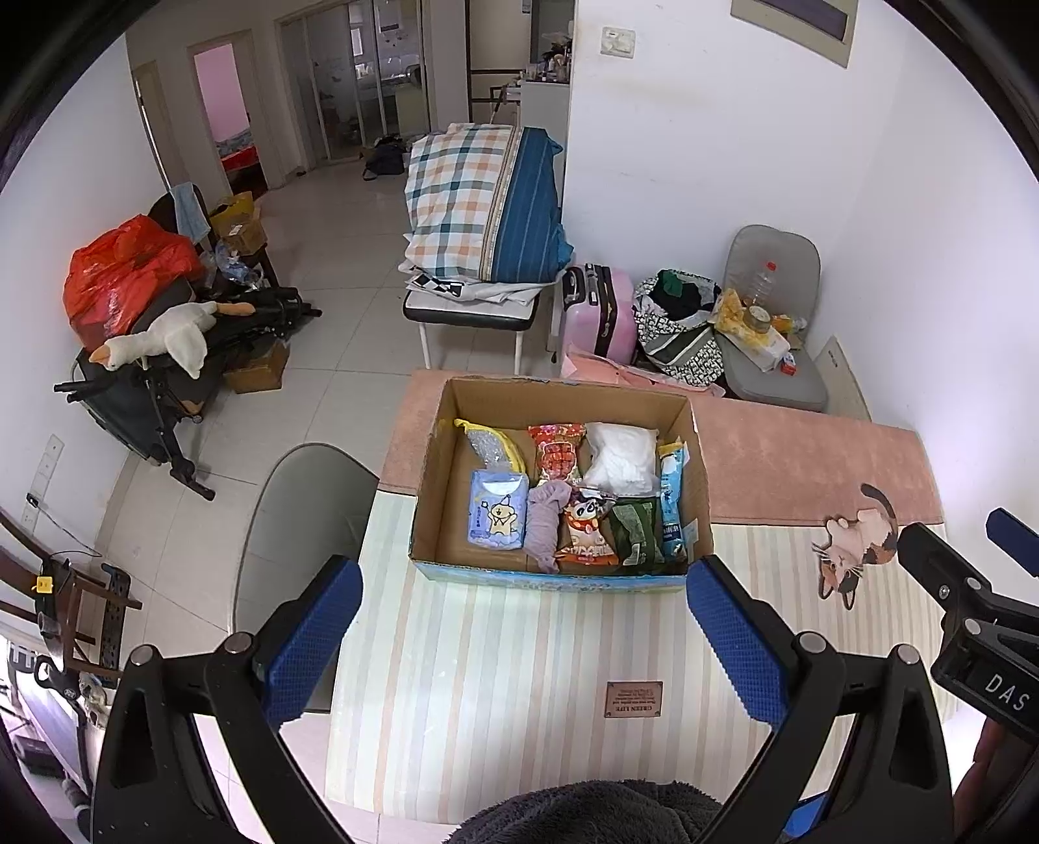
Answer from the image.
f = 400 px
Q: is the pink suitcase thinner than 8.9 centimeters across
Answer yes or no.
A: No
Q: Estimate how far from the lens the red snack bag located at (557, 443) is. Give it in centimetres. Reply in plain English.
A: The red snack bag located at (557, 443) is at a depth of 55.7 centimeters.
